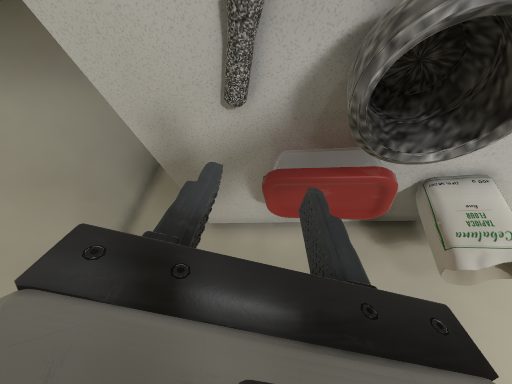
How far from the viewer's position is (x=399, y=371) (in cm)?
5.0

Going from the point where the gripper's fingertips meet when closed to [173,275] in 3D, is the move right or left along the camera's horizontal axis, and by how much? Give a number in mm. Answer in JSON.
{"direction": "left", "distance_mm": 24}

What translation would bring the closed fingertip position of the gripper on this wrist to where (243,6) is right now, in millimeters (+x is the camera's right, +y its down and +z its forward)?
(-14, -146, 33)

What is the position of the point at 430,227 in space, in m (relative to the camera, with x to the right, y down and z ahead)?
(0.243, 0.049, 0.322)

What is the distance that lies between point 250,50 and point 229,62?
2.4 centimetres

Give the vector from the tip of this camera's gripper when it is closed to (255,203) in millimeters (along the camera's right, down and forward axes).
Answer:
(-5, 26, 318)

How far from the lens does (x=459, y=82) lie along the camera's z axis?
206 millimetres

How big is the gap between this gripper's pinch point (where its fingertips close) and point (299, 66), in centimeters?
16.8

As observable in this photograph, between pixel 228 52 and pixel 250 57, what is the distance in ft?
0.071

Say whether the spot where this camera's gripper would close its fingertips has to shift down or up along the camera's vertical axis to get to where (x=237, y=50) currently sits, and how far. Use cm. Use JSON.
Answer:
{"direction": "up", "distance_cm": 13.0}

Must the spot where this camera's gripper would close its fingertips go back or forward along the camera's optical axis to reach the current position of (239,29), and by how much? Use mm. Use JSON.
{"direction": "forward", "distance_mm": 48}

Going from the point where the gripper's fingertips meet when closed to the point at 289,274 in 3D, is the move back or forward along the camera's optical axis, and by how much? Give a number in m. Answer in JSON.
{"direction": "back", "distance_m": 0.087}

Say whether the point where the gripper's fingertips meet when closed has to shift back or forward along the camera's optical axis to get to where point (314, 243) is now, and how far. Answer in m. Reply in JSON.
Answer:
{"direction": "back", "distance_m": 0.036}

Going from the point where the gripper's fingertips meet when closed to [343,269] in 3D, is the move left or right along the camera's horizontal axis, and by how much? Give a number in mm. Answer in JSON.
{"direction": "right", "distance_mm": 30}

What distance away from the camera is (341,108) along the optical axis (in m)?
0.279

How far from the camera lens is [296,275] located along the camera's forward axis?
6.6cm

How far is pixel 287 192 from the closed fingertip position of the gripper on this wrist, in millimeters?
173

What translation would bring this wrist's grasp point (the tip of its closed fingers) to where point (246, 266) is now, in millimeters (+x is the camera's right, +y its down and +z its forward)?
(-7, 23, -89)

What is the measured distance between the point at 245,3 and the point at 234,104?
9.7 cm

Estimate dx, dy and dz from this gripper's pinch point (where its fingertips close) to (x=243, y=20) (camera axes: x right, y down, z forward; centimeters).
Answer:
(-1.5, -14.2, 4.2)
